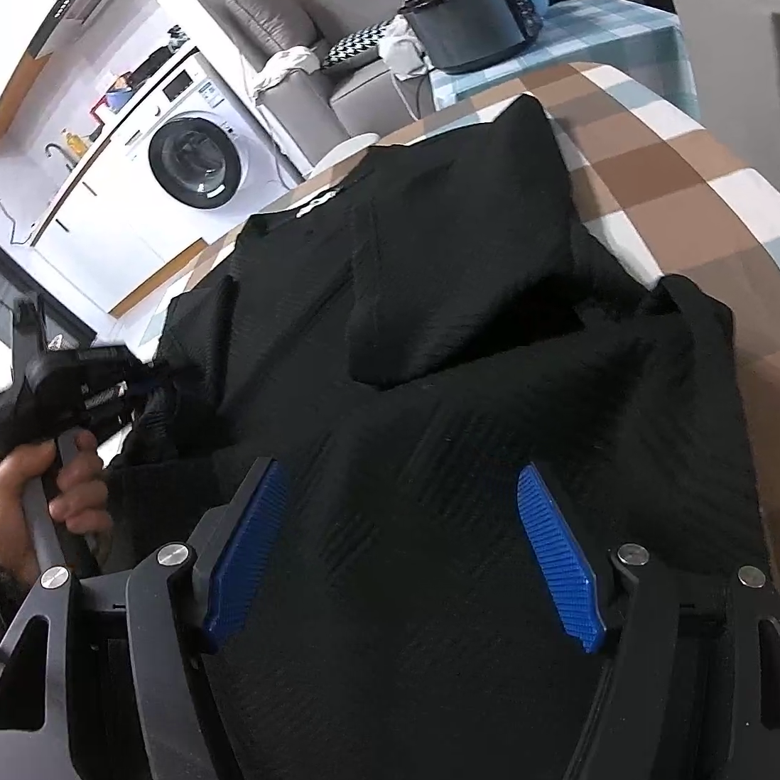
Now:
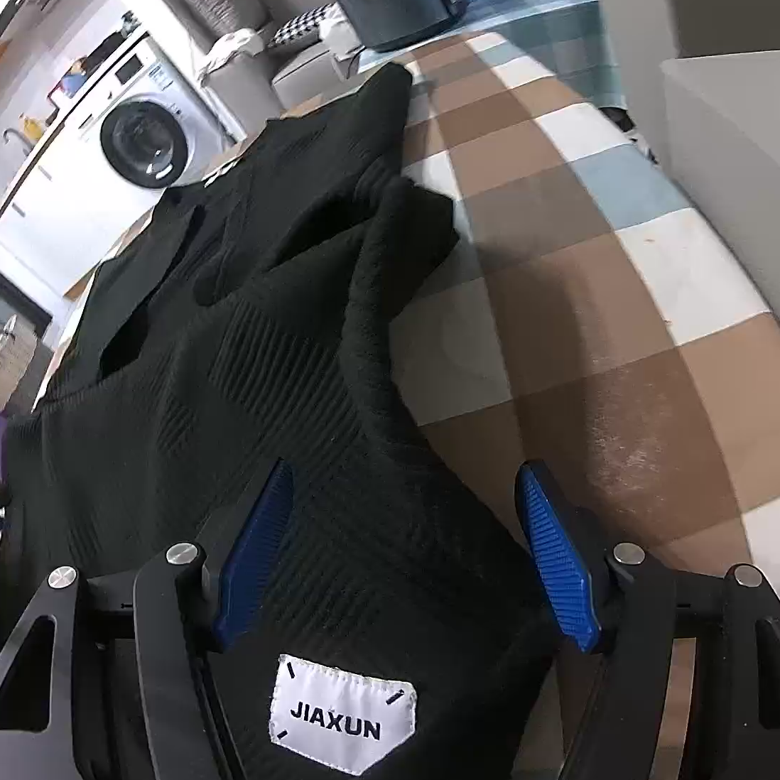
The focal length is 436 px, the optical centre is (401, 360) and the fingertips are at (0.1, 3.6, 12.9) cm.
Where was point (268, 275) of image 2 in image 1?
[487, 367]
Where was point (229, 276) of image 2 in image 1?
[393, 344]
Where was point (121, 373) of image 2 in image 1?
[242, 449]
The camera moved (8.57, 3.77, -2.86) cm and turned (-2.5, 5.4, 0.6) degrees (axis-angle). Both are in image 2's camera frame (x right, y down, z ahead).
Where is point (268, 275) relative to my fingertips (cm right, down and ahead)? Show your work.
Same point in image 1: (487, 367)
Lens distortion: small
Corrected for the turn = (487, 367) rotated by (2.5, -5.4, -0.6) degrees = (445, 347)
Parallax in x = 445 − 268 = 177 px
Pixels from centre = 445 − 401 = 44 px
Depth = (focal length × move right − pixels from centre × move ahead) ÷ parallax = (436 × 8.57 − 44 × (-2.86)) ÷ 177 = (3736.52 − (-125.84)) ÷ 177 = 3862.36 ÷ 177 = 21.8 cm
Right of the camera ≈ -7.0 cm
Down from the camera ≈ -4.5 cm
Offset = (right, down, depth) − fingertips = (-7.0, -4.5, 21.8) − (0.1, 3.6, 12.9) = (-7.1, -8.1, 8.9) cm
Between the fingers? no
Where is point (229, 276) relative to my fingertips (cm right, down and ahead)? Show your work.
Same point in image 1: (393, 344)
Lens distortion: too large to triangulate
Depth by eye ≈ 28.3 cm
Right of the camera ≈ -12.0 cm
Down from the camera ≈ -5.9 cm
Offset = (right, down, depth) − fingertips = (-12.0, -5.9, 28.3) − (0.1, 3.6, 12.9) = (-12.1, -9.5, 15.4) cm
Between the fingers? no
